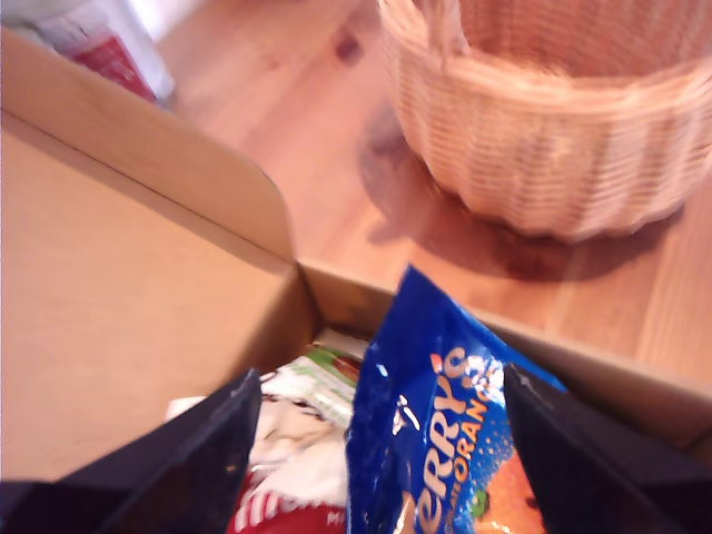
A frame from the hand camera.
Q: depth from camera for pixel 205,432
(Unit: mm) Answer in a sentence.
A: From the viewpoint of this photo, pixel 205,432 is 98 mm away.
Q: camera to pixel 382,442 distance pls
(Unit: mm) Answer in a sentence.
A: In this image, the depth of pixel 382,442 is roughly 181 mm.
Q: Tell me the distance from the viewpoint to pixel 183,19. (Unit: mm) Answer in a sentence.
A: As far as I can tell, pixel 183,19 is 481 mm from the camera.
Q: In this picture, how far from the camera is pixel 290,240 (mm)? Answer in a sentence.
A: Pixel 290,240 sits 225 mm from the camera.
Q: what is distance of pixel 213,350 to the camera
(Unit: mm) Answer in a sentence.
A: The camera is separated from pixel 213,350 by 217 mm.
